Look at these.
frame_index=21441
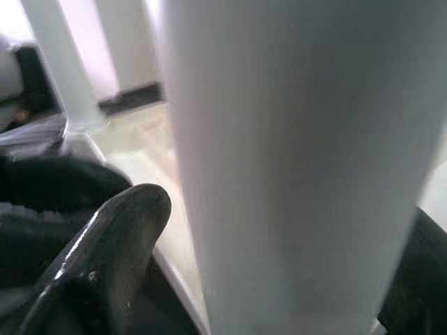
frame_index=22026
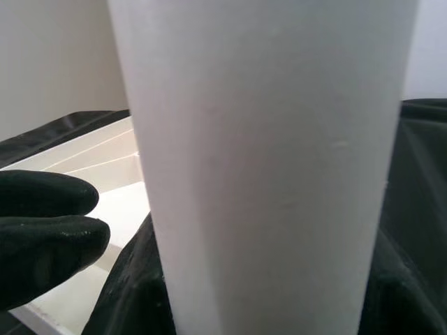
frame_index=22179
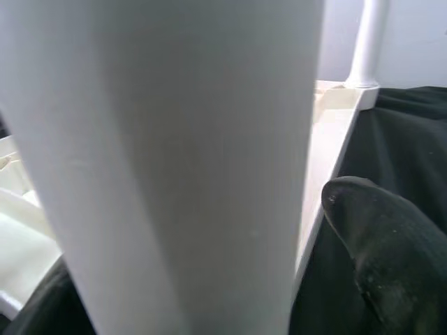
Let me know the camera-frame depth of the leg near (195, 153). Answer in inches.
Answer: About 2.1 inches
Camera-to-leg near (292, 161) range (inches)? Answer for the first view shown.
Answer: About 1.9 inches
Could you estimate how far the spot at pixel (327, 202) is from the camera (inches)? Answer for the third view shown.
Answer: About 3.6 inches
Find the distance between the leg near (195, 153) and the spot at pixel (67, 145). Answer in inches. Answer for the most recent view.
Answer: About 0.9 inches
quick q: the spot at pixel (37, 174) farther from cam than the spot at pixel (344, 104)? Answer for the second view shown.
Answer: Yes
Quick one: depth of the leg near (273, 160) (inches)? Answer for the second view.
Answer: About 1.9 inches
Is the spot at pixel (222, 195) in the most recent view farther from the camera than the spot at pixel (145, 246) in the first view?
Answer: No
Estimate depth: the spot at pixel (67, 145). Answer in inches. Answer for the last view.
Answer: About 2.0 inches
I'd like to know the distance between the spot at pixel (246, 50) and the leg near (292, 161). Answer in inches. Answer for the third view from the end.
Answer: About 0.9 inches
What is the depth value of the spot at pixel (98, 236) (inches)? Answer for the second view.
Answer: About 3.9 inches
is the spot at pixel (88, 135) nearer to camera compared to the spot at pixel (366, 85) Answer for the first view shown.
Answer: No
